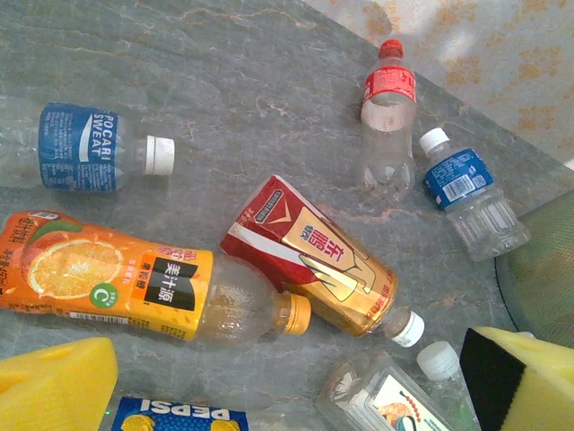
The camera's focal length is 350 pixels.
Seen through the front of a slide of this image, which side holds the orange-label juice bottle at [65, 267], left or right?

Left.

If this photo were printed mirror-reversed across a two-page spread, which page would the orange-label juice bottle at [65, 267] be on, right or left?

Right.

